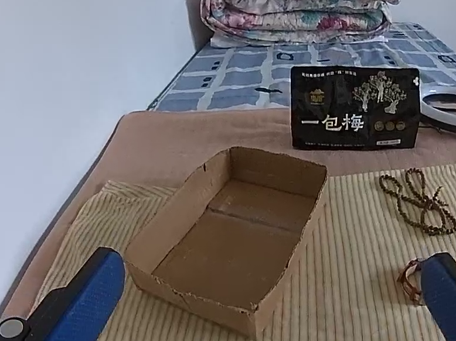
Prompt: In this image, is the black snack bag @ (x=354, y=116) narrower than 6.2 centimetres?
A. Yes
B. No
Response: B.

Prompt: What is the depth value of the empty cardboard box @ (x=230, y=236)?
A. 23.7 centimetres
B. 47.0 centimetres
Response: B.

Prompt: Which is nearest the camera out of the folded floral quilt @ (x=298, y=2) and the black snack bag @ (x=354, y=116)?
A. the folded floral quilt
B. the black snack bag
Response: B.

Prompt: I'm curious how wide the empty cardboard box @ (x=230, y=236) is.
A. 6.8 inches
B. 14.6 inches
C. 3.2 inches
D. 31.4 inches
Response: A.

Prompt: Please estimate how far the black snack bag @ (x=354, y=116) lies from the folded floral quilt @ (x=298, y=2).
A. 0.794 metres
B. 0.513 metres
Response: A.

